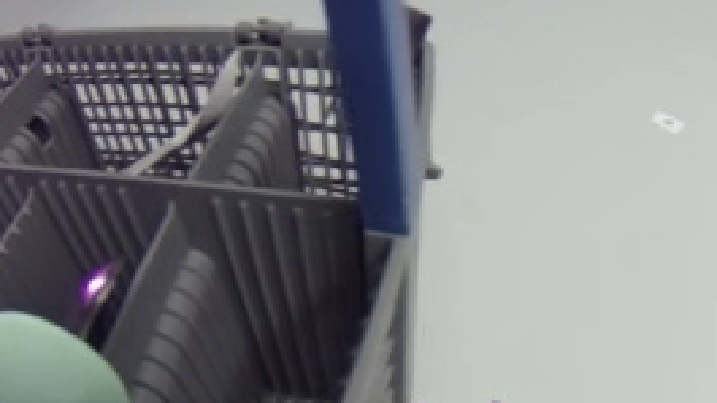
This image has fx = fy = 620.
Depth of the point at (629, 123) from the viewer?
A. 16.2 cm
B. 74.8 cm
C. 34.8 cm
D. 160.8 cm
C
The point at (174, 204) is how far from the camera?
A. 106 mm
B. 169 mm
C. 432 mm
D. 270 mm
B
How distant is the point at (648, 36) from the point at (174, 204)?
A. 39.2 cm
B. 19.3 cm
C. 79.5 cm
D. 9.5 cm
A
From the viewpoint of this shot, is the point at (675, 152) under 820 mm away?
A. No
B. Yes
B
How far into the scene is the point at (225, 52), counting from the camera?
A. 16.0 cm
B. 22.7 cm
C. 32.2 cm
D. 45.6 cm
B
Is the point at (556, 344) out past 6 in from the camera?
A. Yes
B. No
A
